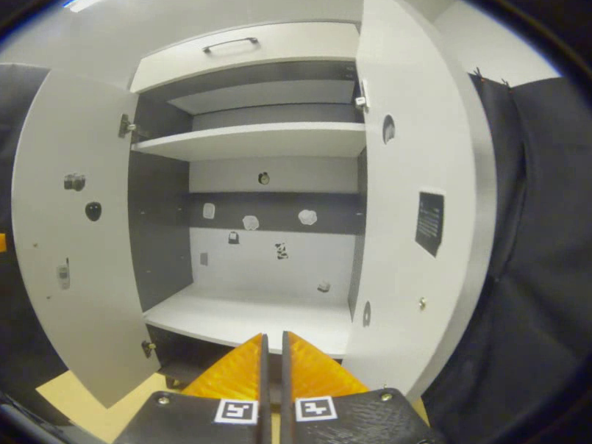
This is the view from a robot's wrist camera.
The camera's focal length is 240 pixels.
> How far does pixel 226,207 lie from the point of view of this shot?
about 61.3 cm
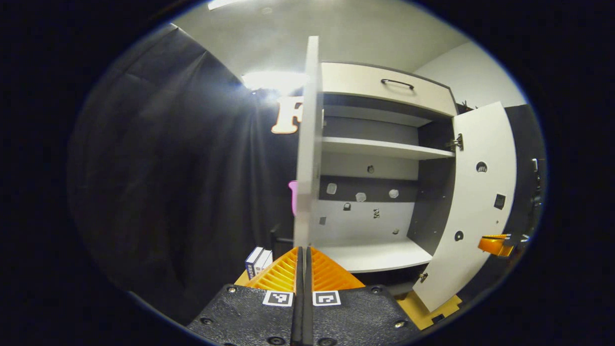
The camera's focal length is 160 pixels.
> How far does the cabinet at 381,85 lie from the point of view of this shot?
about 18.5 cm
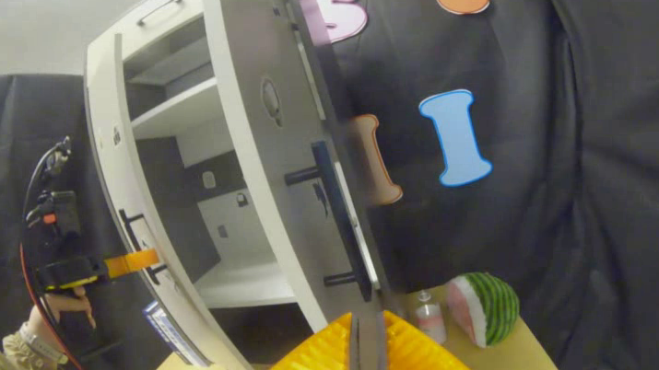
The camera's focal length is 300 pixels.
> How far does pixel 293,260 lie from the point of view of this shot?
about 14.5 cm
